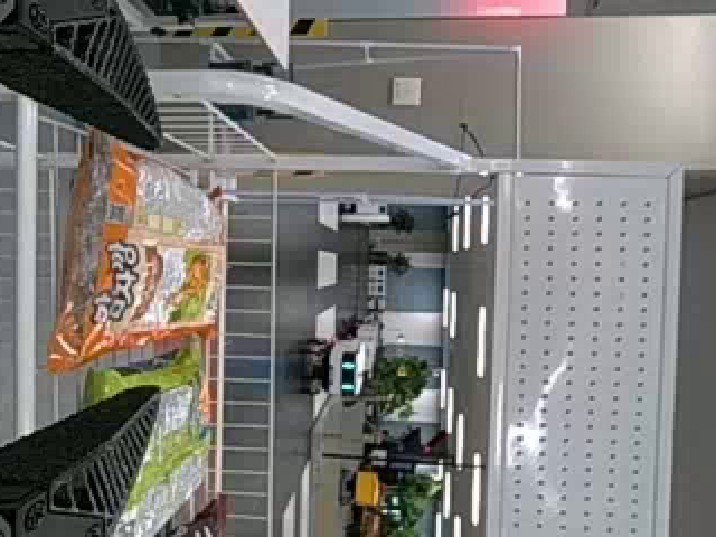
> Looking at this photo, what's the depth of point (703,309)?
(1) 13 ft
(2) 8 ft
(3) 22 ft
2
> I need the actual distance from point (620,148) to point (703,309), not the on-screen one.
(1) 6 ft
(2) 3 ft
2
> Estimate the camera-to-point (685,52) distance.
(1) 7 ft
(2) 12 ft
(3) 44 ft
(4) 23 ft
1
